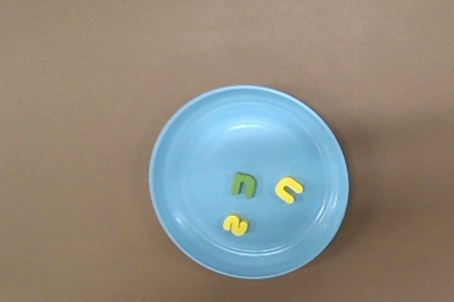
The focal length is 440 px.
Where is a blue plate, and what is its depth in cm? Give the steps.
Position in the image: (257, 132)
Edge pixels: (178, 111), (319, 252)
Apparent span = √((319 - 178)² + (252 - 111)²) = 199 px
Real span ≈ 19.8 cm
Depth = focal length × real span / apparent span = 440 × 19.8 / 199 = 43.8 cm
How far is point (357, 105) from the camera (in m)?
0.430
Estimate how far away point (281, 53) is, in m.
0.421
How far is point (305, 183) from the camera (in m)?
0.447
